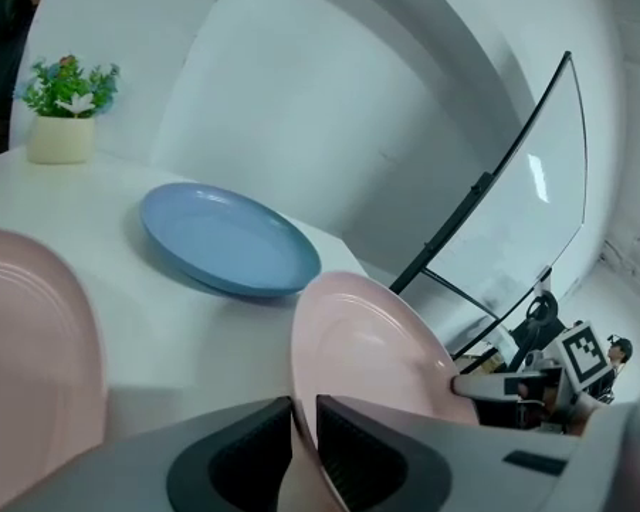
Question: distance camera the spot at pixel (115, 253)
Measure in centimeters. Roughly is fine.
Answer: 16 cm

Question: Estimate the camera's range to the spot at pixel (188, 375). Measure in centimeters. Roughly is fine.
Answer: 12 cm

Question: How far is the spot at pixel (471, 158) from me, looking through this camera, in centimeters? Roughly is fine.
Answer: 81 cm

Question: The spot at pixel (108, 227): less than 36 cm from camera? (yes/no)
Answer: Yes

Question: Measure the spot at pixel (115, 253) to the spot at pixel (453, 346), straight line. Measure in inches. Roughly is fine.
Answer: 104 in

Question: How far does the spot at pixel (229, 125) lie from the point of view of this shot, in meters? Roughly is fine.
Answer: 0.52 m

